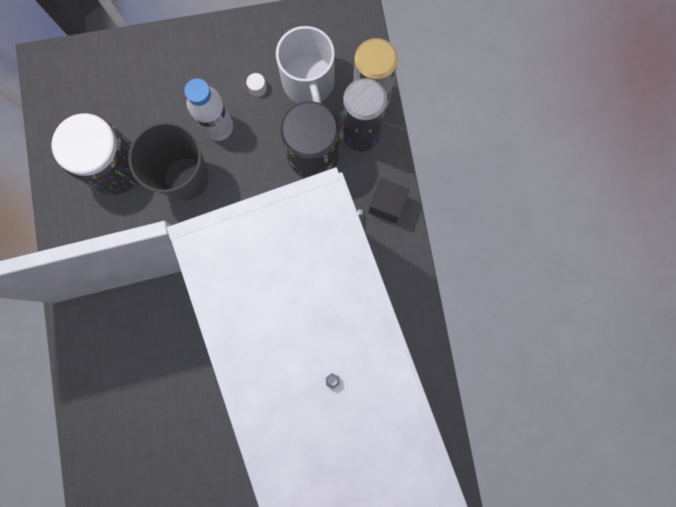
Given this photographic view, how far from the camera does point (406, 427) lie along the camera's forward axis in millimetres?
552

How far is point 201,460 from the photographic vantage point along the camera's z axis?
30.66 inches

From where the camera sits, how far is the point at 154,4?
6.030 ft

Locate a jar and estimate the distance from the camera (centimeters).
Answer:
(94, 153), 72.4 centimeters

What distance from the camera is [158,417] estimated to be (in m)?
0.787

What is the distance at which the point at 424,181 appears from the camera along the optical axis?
1760 millimetres

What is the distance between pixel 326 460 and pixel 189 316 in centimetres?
34.0

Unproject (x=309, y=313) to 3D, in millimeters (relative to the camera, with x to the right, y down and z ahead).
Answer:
(-28, 59, 567)

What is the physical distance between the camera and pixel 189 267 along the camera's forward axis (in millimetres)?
573

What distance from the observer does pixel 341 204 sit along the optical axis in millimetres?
581

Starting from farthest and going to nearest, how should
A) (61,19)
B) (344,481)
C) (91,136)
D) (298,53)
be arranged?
(61,19) → (298,53) → (91,136) → (344,481)

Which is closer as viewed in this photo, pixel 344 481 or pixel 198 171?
pixel 344 481

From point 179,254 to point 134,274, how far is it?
0.658 feet

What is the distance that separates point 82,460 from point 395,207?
0.540 m

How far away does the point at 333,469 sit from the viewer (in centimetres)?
54.7

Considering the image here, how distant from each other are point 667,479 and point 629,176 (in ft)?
2.890

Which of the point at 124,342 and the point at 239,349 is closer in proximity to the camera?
the point at 239,349

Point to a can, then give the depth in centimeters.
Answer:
[310, 138], 72.5 centimeters

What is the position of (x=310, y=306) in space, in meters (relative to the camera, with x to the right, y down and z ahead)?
(-0.027, 0.052, 0.568)
